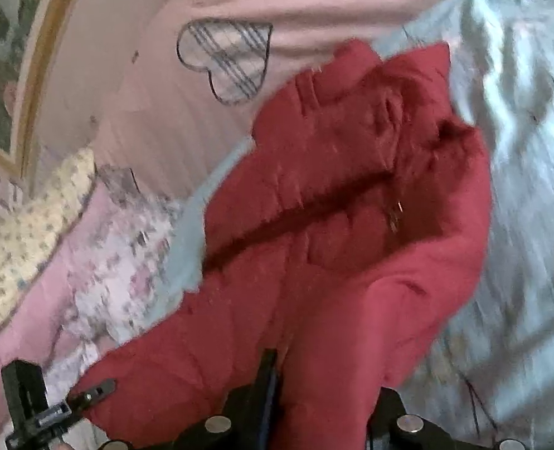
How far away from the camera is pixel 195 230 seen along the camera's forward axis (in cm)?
80.6

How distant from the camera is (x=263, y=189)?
45.1 centimetres

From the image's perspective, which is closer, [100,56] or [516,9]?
[516,9]

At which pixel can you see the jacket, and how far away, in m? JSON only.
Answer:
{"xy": [348, 234], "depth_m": 0.333}

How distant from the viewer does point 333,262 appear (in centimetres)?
32.1

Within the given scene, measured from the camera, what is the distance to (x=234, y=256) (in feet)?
1.64

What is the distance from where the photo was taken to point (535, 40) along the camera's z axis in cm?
27.6

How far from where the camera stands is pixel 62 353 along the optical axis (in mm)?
748

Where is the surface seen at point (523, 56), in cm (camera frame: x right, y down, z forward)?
(26.6, -20.4, 28.0)

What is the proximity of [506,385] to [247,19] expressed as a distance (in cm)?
65.5

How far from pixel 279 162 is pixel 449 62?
0.845 ft

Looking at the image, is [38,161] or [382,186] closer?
[382,186]

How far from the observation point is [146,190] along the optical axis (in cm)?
96.7

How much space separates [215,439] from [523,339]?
0.17m

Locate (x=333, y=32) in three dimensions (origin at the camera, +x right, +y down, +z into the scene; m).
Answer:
(0.092, -0.352, 0.546)

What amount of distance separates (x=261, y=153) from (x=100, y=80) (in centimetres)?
86.7

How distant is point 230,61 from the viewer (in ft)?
2.05

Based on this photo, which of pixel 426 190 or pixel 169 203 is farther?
pixel 169 203
